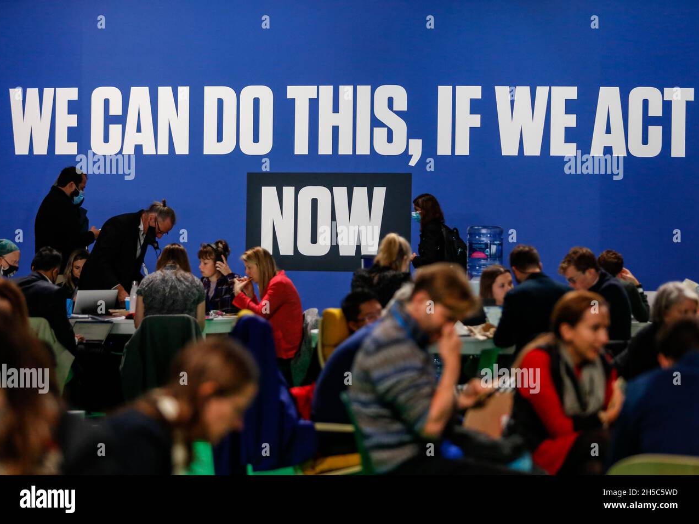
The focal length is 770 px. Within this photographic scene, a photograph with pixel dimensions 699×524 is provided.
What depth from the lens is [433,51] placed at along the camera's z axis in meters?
7.07

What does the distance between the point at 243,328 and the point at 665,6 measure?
18.3ft

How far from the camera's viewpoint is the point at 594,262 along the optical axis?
449 cm

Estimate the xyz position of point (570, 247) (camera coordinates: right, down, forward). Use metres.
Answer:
(2.01, -0.13, 7.05)

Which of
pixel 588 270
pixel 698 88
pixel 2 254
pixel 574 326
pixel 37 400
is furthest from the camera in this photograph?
pixel 698 88

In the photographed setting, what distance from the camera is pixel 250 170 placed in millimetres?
7206

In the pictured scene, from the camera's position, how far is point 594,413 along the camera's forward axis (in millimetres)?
2933

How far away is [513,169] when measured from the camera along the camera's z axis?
706cm

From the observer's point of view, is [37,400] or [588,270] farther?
[588,270]

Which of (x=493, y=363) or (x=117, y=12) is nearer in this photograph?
(x=493, y=363)

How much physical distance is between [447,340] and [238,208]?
4.77 meters

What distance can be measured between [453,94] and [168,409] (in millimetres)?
5635

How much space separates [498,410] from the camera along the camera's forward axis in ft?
9.83

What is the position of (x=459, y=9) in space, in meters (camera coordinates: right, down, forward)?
(1.01, -2.31, 7.07)

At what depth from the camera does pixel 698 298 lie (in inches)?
137

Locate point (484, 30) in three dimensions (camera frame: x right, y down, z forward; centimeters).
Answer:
(124, -211, 705)

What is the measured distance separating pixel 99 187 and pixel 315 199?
81.3 inches

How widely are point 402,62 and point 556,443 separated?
16.0ft

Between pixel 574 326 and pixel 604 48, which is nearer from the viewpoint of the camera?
pixel 574 326

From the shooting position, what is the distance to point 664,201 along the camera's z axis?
23.0 ft

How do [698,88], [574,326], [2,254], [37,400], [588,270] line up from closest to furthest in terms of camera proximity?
[37,400]
[574,326]
[588,270]
[2,254]
[698,88]

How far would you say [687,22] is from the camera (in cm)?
693

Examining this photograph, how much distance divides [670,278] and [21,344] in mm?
6113
